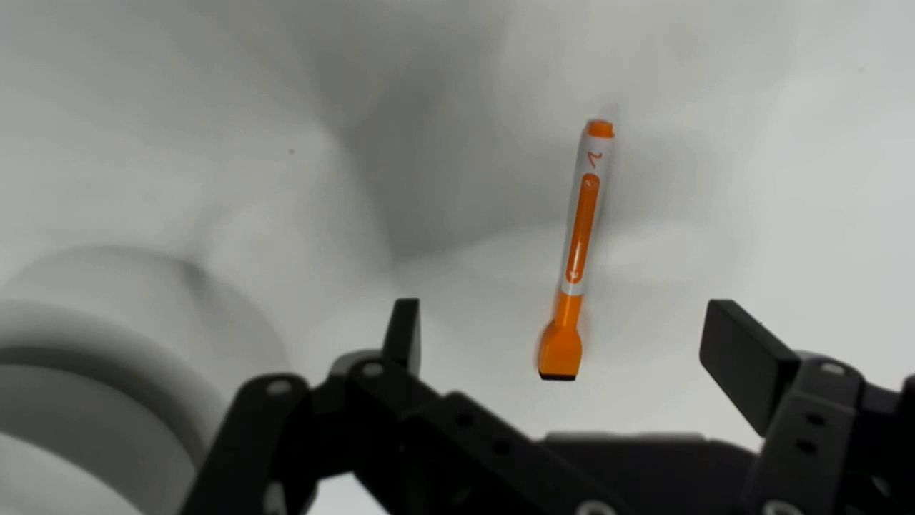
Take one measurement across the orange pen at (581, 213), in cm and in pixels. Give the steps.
True span ~ 12.3 cm
Opposite edges: (556, 379), (596, 119)
Span in pixels = sqrt((596 - 556)**2 + (379 - 119)**2) = 263 px
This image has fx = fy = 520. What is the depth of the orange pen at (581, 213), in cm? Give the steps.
Distance = focal length * true span / span in pixels = 520 * 12.3 / 263 = 24.3 cm
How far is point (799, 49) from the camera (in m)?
0.201
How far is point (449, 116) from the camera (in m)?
0.207
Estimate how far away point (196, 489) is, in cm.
8.2
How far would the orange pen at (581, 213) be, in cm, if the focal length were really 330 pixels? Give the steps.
Distance = focal length * true span / span in pixels = 330 * 12.3 / 263 = 15.4 cm
